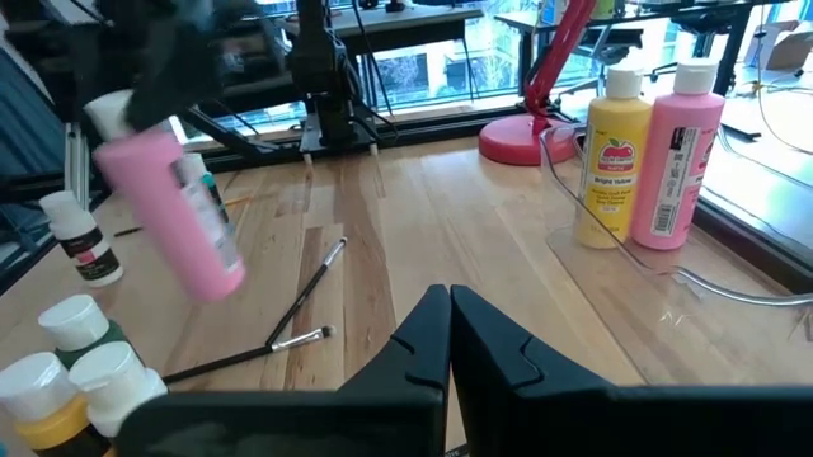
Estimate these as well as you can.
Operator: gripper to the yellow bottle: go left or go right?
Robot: right
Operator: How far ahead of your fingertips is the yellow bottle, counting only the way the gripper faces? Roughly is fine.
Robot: 25 cm
